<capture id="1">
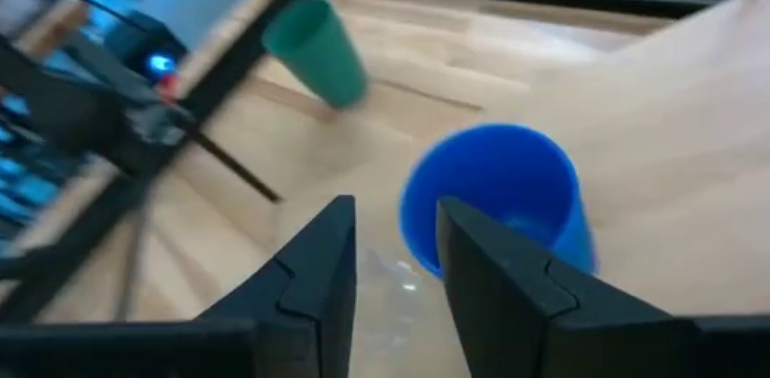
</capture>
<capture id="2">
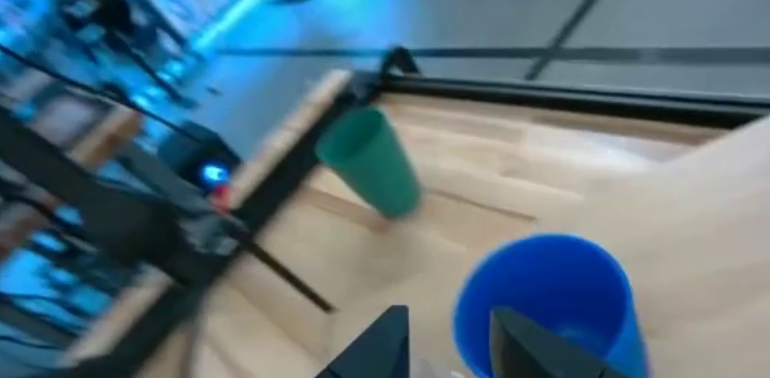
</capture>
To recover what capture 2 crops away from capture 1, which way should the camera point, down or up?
Down.

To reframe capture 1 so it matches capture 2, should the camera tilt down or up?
Up.

